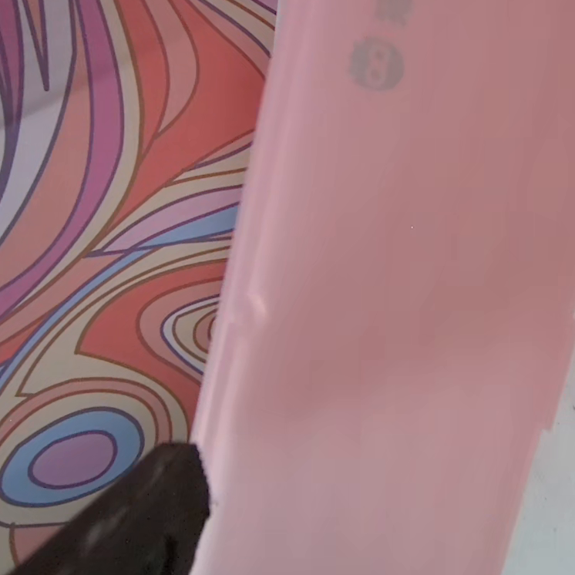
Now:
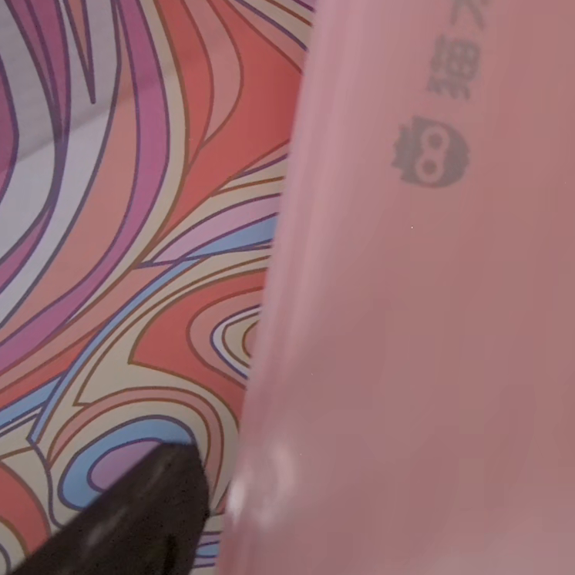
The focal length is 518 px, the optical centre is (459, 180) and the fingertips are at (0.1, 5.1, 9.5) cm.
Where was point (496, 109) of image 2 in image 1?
[425, 34]
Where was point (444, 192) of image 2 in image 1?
[387, 93]
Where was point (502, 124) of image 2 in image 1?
[430, 45]
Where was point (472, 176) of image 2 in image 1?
[408, 82]
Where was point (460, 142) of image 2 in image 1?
[398, 57]
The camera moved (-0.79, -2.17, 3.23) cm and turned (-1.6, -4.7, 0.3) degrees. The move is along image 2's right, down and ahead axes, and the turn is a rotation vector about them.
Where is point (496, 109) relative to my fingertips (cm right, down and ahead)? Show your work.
In image 1: (425, 34)
Lens distortion: small, but non-square pixels can throw off triangulation
Estimated depth ~ 7.5 cm
Right of the camera = (x - centre x) * depth / focal length = (496 - 459) * 7.5 / 518 = 0.5 cm
Down from the camera = (y - centre y) * depth / focal length = (109 - 180) * 7.5 / 518 = -1.0 cm
From the fingertips = (right, down, depth) - fingertips = (0.5, -1.0, 7.5) - (0.1, 5.1, 9.5) = (0.4, -6.1, -2.0) cm
Between the fingers? no
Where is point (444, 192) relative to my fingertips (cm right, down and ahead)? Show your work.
In image 1: (387, 93)
Lens distortion: small, but non-square pixels can throw off triangulation
Estimated depth ~ 7.7 cm
Right of the camera = (x - centre x) * depth / focal length = (444 - 459) * 7.7 / 518 = -0.2 cm
Down from the camera = (y - centre y) * depth / focal length = (192 - 180) * 7.7 / 518 = 0.2 cm
From the fingertips = (right, down, depth) - fingertips = (-0.2, 0.2, 7.7) - (0.1, 5.1, 9.5) = (-0.3, -4.9, -1.8) cm
Between the fingers? no
